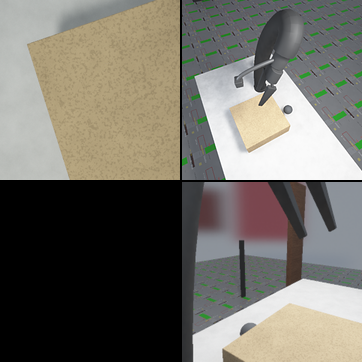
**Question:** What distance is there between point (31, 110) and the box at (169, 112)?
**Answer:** It comes to 0.216 m.

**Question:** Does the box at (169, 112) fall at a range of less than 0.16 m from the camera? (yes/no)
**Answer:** No

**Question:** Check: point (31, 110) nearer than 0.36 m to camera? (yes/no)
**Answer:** No

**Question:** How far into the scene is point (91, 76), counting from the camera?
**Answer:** About 0.343 m from the camera.

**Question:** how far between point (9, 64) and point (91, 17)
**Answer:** That's roughly 0.138 m.

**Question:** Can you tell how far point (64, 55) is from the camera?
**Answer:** The depth is 0.347 m.

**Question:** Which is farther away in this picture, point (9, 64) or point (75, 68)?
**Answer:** Point (9, 64) is the farther one.

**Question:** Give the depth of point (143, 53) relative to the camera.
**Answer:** Approximately 0.331 m.

